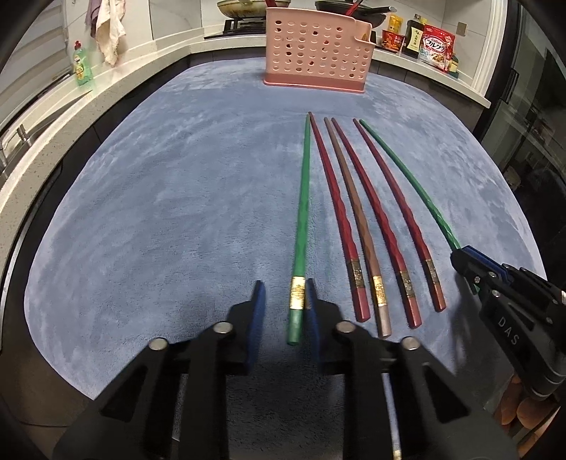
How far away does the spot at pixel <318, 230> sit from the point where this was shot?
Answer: 0.15 m.
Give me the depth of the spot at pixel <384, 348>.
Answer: 0.07 m.
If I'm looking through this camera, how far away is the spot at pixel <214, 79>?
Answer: 0.33 m.
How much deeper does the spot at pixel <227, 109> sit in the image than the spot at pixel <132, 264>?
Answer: 0.12 m.
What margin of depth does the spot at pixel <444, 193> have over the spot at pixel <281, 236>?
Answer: 0.04 m.
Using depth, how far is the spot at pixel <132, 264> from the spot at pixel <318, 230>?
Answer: 0.14 m.
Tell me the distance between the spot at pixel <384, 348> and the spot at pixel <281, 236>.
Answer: 0.10 m.
